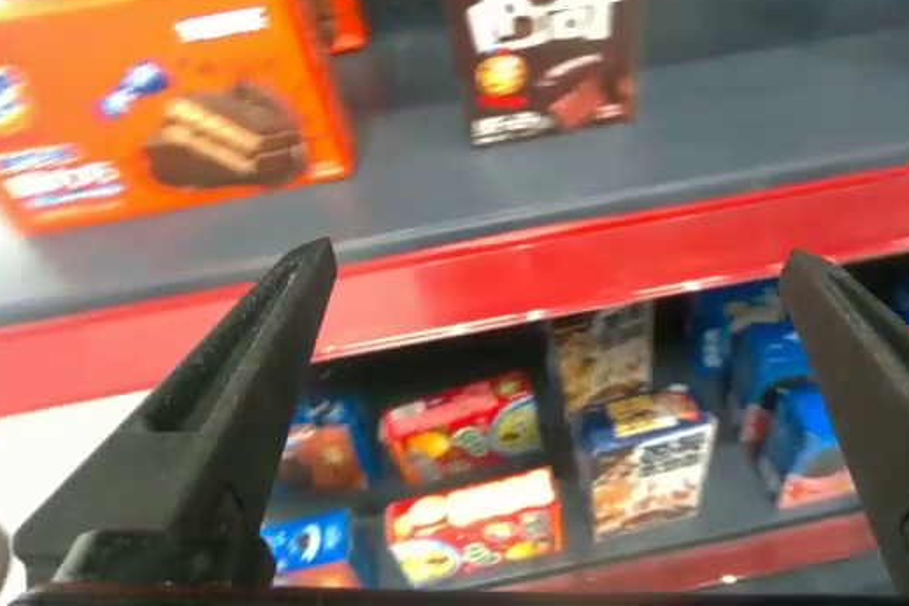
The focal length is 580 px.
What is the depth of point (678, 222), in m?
0.260
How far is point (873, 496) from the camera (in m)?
0.091
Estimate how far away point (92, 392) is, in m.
0.267
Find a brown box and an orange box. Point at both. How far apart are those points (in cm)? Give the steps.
Brown box: at (544, 53), depth ≈ 28.1 cm
Orange box: at (151, 104), depth ≈ 26.0 cm
Gap across the image ≈ 18.3 cm
Depth gap = 28.1 - 26.0 = 2.1 cm
Straight-line distance = √(gap across the image² + depth gap²) = √(18.3² + 2.1²) = 18.4 cm
